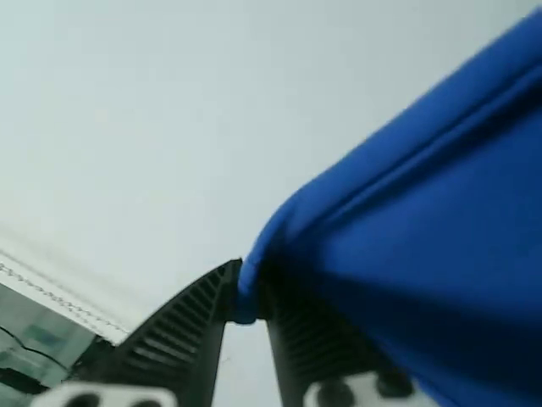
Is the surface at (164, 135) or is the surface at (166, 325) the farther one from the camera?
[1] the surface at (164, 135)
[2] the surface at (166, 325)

1

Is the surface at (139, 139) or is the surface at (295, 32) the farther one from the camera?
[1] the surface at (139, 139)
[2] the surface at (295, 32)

1

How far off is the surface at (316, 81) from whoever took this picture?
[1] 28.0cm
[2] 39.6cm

1

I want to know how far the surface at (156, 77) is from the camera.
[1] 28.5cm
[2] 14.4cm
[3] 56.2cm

1

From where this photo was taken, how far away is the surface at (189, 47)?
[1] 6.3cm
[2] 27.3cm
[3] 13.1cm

2

